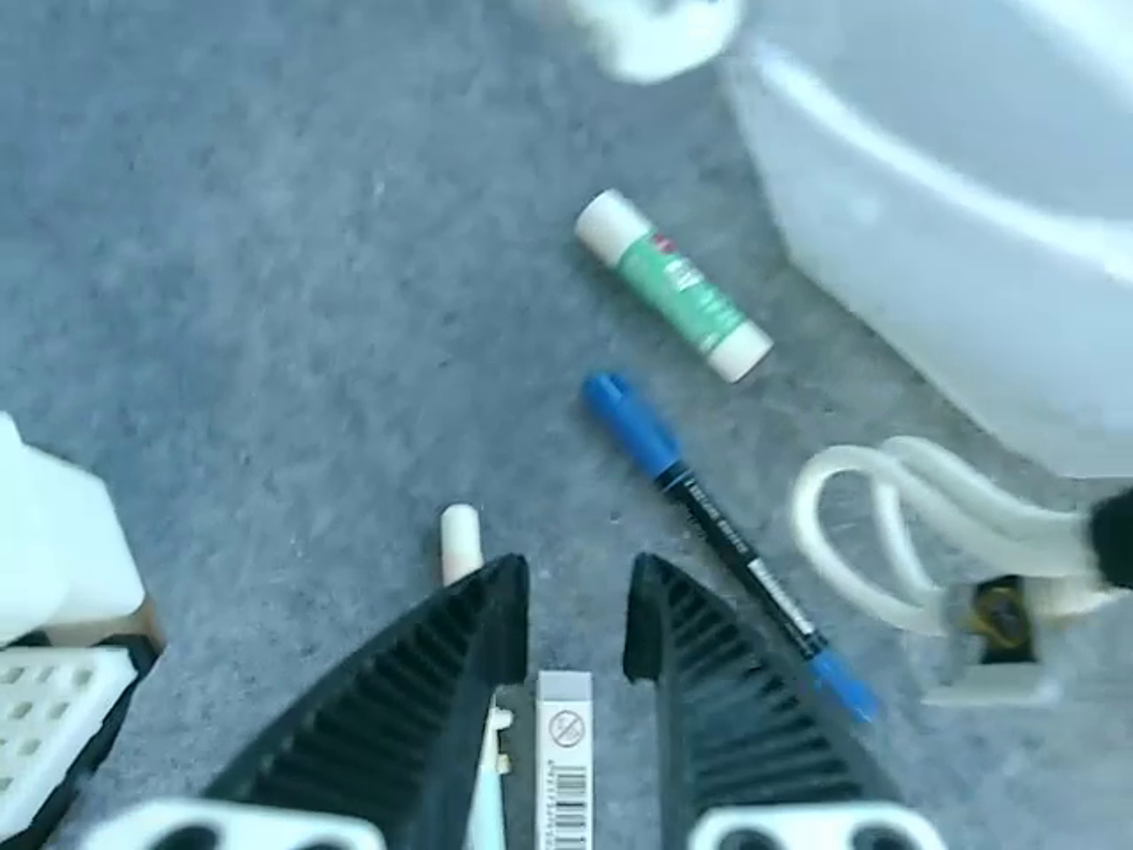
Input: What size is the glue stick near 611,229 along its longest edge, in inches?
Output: 3.2 inches
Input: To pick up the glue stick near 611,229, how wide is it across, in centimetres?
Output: 2.0 centimetres
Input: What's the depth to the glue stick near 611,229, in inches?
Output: 11.1 inches
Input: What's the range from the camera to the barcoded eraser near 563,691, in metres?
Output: 0.231 metres
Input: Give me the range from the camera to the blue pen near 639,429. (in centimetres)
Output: 26.7 centimetres
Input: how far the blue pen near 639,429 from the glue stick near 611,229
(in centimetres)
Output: 7.3 centimetres
